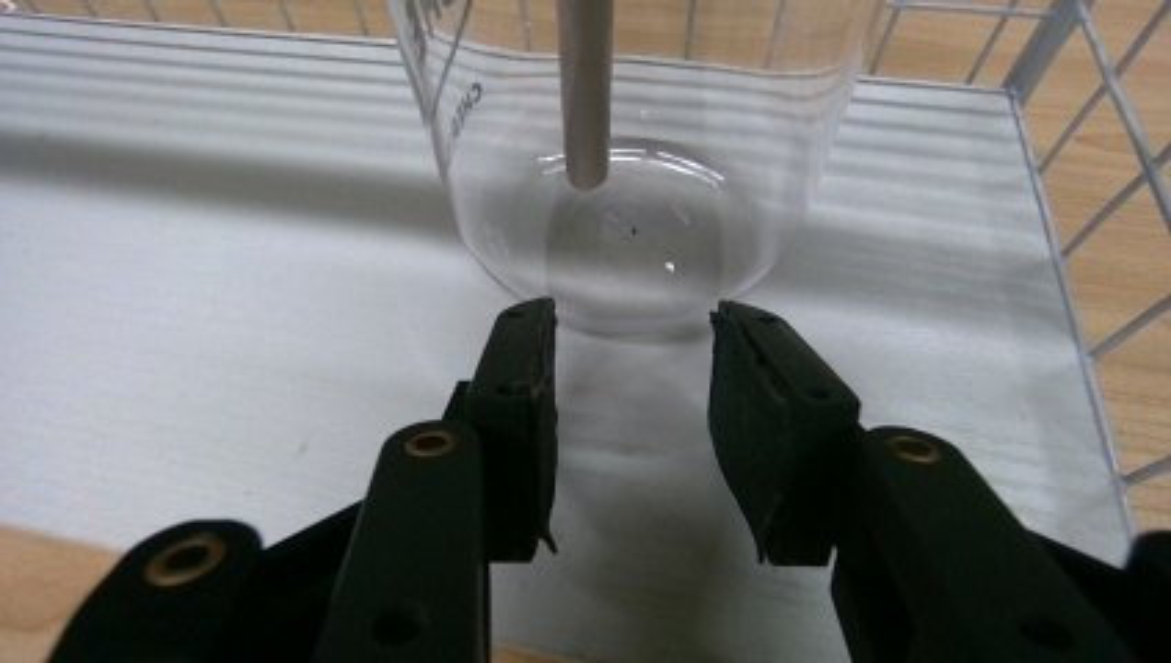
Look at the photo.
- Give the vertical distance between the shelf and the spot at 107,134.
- about 0.0 cm
